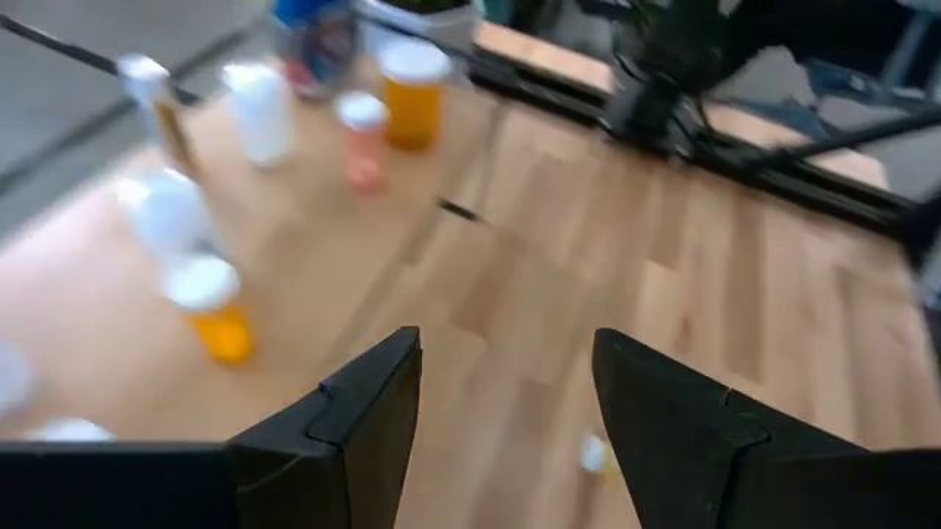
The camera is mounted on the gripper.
Q1. relative to the white bottle at (259, 90), is the white cap at (413, 60) left or right in the picture? Return JSON.
A1. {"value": "right"}

Q2. Is the white bottle at (259, 90) narrow enough to fit between the fingers when they open to 0.066 m? Return JSON.
A2. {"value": true}

Q3. As the camera sees it, how much left or right, up or down, and forward or back does the pinkish bottle at (360, 109) need to travel to get to the white cap at (413, 60)? Answer in meters. Round it. Count right and up and forward as positive. Return JSON.
A3. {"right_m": 0.03, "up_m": 0.04, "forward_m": 0.03}

